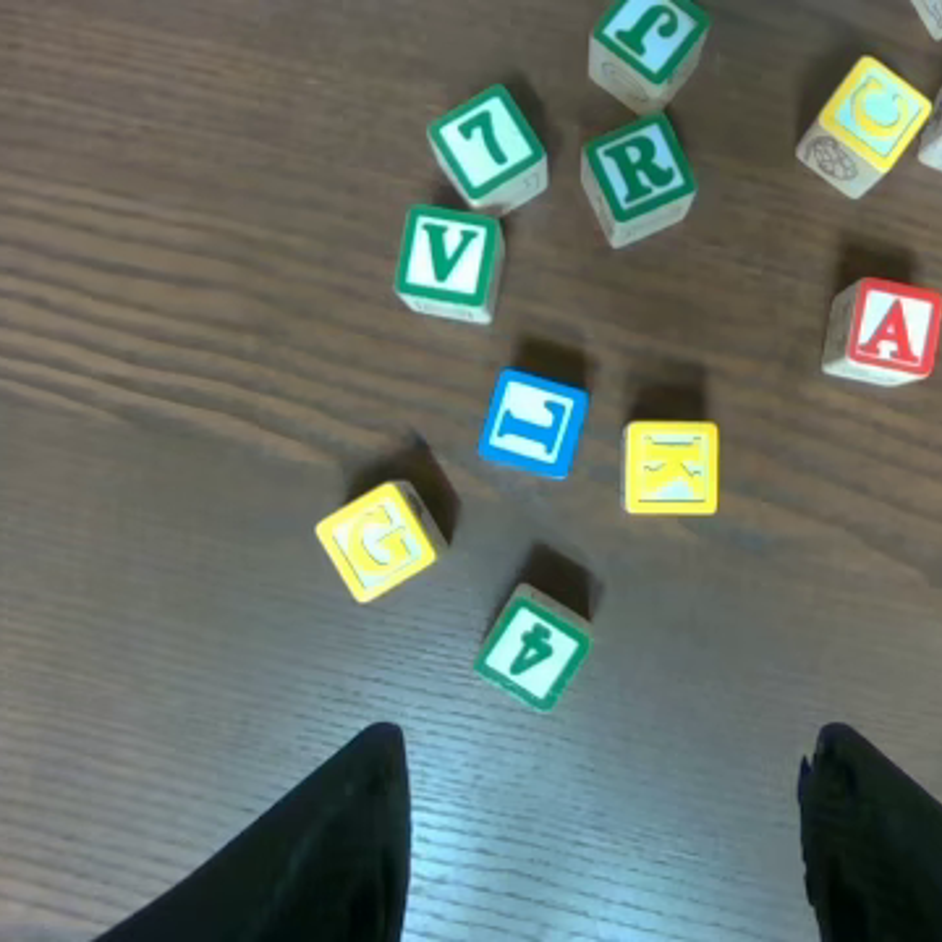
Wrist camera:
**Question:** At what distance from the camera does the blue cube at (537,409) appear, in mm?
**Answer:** 278mm

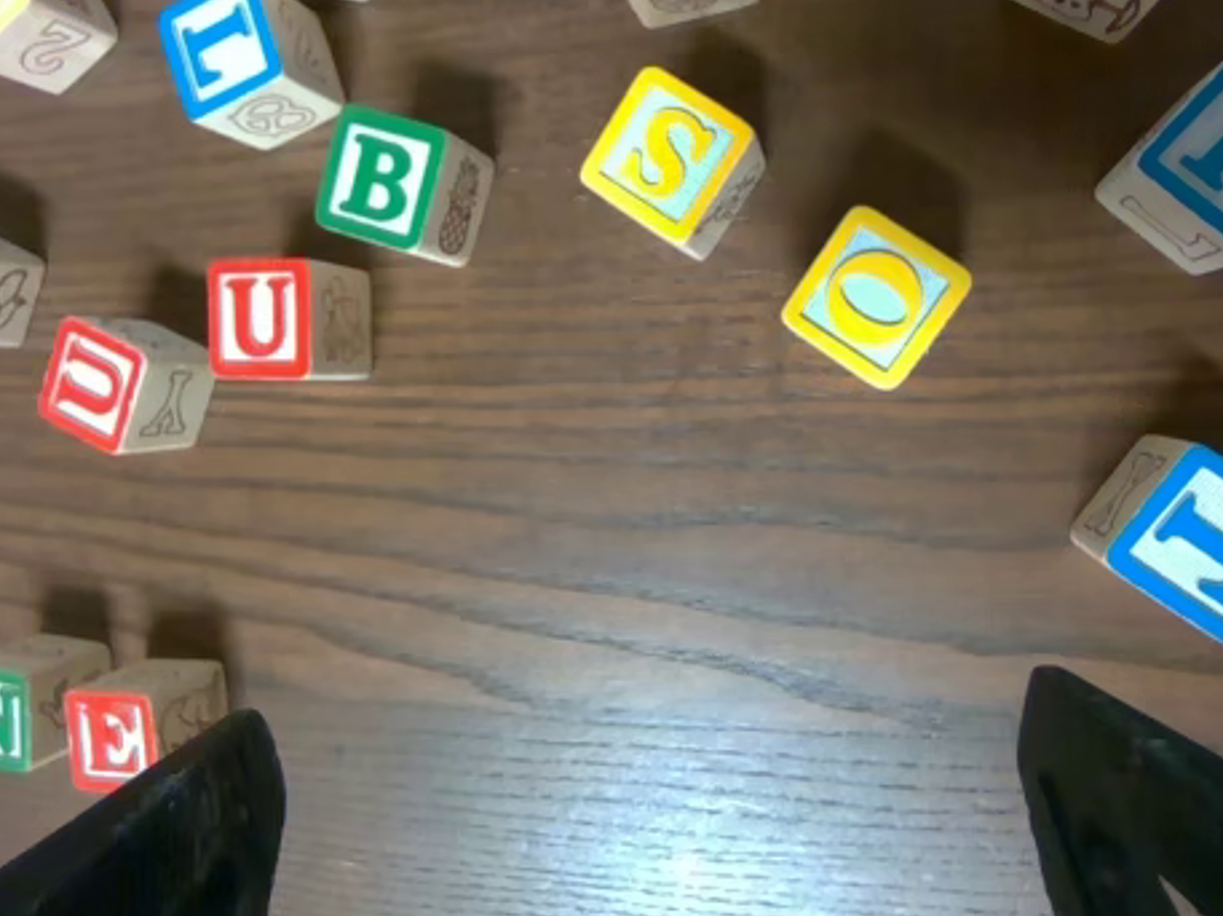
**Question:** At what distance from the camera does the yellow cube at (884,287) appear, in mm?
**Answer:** 182mm

